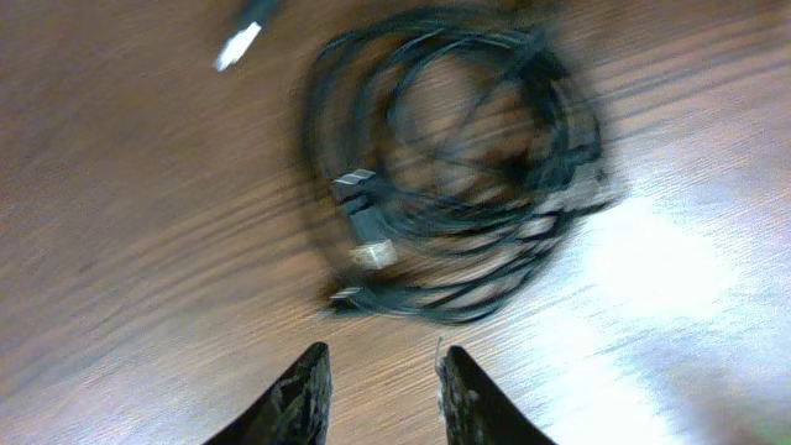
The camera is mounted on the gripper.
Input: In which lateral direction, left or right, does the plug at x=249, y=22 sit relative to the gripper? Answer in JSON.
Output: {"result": "left"}
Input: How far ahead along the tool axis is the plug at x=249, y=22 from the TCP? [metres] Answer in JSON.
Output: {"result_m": 0.103}
